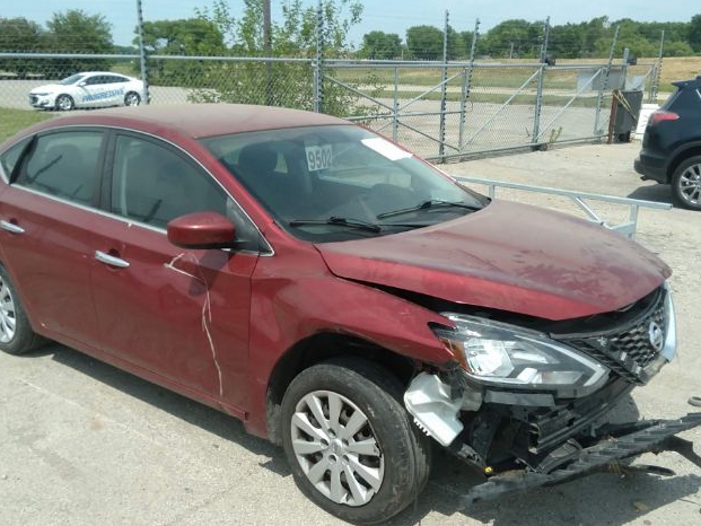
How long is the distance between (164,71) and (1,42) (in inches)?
897

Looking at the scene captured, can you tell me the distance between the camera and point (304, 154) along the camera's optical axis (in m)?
4.02

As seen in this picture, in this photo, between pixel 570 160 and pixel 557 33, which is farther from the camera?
pixel 557 33

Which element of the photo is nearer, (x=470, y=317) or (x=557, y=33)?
(x=470, y=317)

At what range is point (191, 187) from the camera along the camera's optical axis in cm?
378

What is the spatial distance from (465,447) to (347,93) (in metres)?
11.0

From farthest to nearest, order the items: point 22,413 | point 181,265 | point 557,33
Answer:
point 557,33 > point 22,413 > point 181,265

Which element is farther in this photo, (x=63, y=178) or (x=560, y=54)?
(x=560, y=54)

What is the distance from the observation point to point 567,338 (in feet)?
9.62

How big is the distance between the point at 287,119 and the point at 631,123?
15.8 m

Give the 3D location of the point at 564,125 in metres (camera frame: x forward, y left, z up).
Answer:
(19.69, -5.54, 3.54)

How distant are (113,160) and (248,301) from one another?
1.35 meters

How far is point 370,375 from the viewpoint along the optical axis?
311 centimetres

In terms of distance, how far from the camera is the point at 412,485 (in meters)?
3.05

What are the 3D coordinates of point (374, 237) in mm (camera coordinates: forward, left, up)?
(3475, -109, 116)

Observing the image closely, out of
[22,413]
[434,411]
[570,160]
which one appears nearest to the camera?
[434,411]

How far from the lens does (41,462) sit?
12.6ft

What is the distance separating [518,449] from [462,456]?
9.0 inches

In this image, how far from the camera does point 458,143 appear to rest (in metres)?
15.1

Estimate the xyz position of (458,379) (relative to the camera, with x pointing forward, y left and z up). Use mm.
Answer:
(2827, -407, -439)

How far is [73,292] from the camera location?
432cm

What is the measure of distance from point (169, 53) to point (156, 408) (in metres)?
9.82

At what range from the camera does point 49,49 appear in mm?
31179
